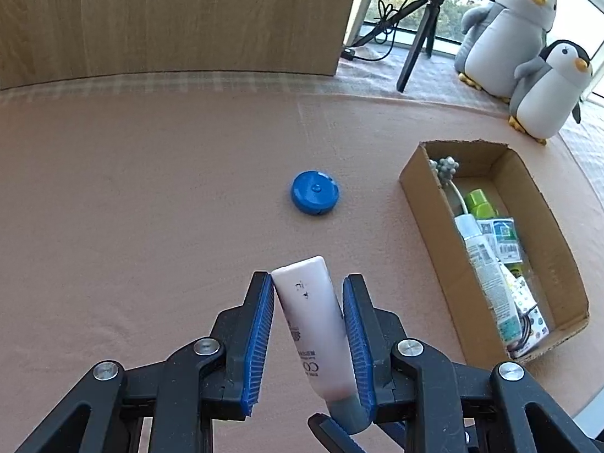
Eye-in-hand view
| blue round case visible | yes |
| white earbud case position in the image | white earbud case not visible |
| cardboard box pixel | (559, 258) |
